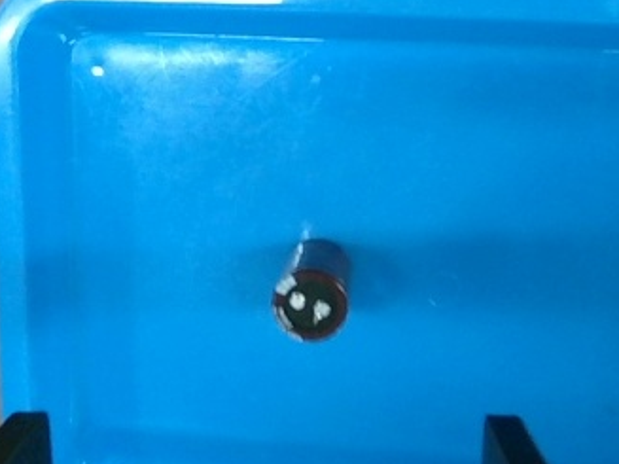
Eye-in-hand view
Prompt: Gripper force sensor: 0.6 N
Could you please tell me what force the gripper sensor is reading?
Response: 0.6 N

Prompt: Is the blue tray at pixel x=33, y=285 found on the right side of the jaws from the camera's view?
Response: no

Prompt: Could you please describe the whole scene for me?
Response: A small dark cylindrical part with two pale spots on its end sits in a bright blue tray. The tray is otherwise mostly empty, with some shiny reflections and light scuffs on its surface. Two dark gripper fingertips are visible along the bottom edge of the view.

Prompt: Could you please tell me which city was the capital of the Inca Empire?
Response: Cusco

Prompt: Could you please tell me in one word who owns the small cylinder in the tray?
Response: Unknown

Prompt: How far left/right must the TCP travel to sit in line with the capacitor at pixel x=311, y=288? [cm]
Response: right by 1.0 cm

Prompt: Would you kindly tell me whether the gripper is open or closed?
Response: It is open.

